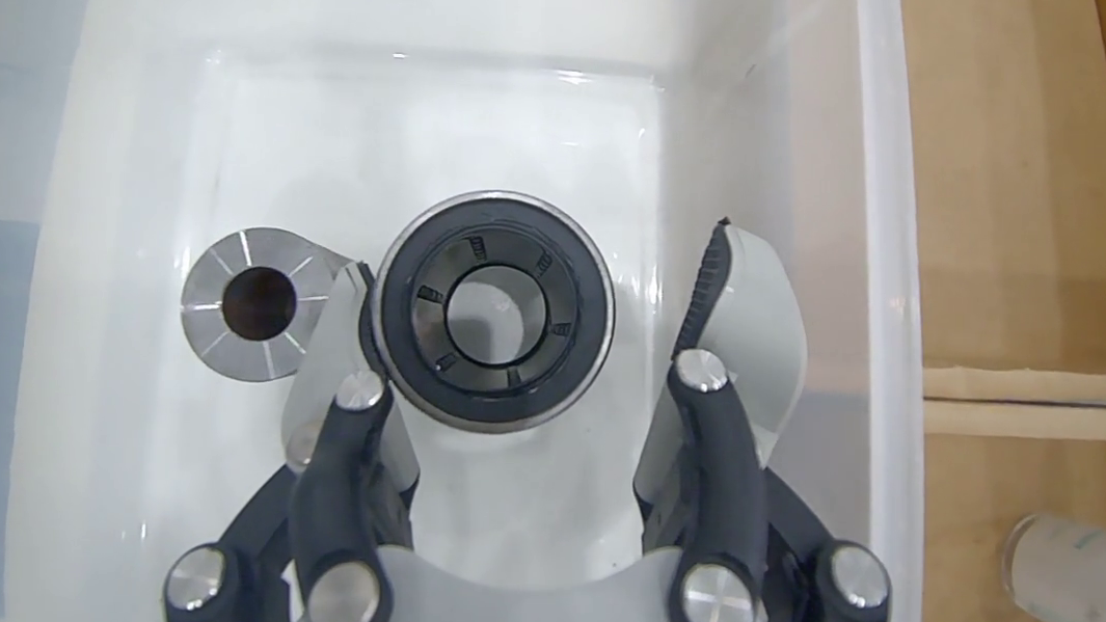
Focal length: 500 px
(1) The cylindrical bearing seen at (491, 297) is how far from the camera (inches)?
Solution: 6.9 in.
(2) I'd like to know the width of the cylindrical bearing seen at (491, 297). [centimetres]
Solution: 5.0 cm.
